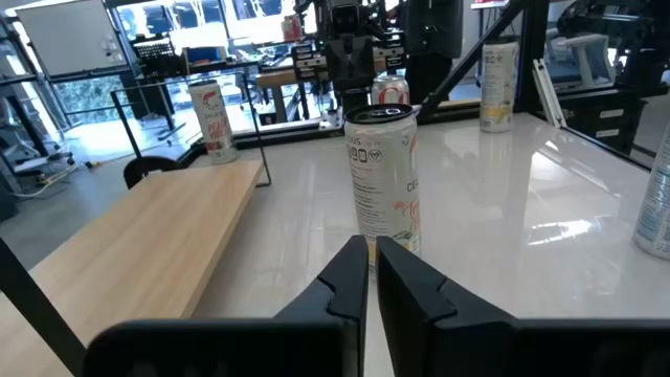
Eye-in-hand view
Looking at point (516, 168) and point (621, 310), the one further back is point (516, 168).
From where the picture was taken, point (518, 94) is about 723mm away.
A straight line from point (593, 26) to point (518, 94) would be 331mm long.
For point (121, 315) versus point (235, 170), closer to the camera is point (121, 315).
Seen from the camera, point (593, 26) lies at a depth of 828mm.
